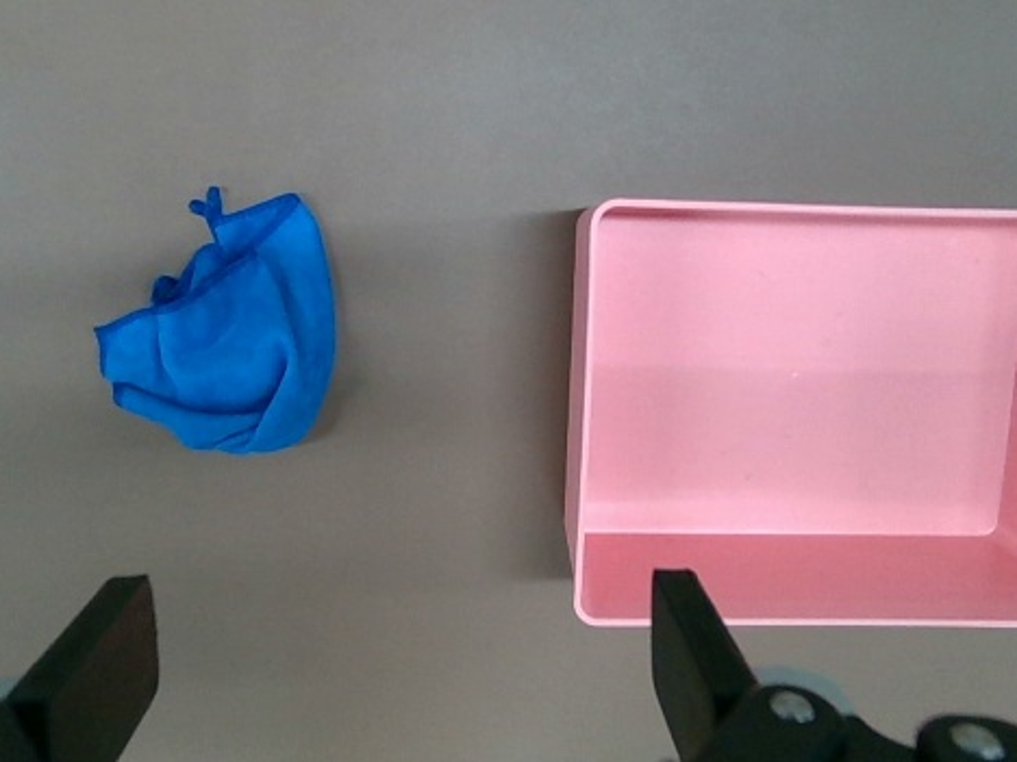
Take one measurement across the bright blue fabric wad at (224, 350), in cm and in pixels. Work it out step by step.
Actual size ~ 15.5 cm
Edges: (168, 426), (317, 226)
Size in the image = sqrt((317 - 168)**2 + (426 - 226)**2) = 249 px
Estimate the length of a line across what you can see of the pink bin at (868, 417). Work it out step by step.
Actual size ~ 25.7 cm
Edges: (853, 622), (864, 209)
Size in the image = sqrt((864 - 853)**2 + (622 - 209)**2) = 413 px
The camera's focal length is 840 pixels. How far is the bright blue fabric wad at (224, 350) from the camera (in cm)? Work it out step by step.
Depth = focal length * actual size / size in the image = 840 * 15.5 / 249 = 52.3 cm
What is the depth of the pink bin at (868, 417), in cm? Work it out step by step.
Depth = focal length * actual size / size in the image = 840 * 25.7 / 413 = 52.3 cm
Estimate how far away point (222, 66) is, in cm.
53.1
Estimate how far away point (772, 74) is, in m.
0.539
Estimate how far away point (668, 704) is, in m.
0.138
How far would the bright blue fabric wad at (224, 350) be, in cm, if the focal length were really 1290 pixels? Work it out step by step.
Depth = focal length * actual size / size in the image = 1290 * 15.5 / 249 = 80.3 cm
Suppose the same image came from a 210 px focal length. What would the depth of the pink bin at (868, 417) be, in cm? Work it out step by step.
Depth = focal length * actual size / size in the image = 210 * 25.7 / 413 = 13.1 cm
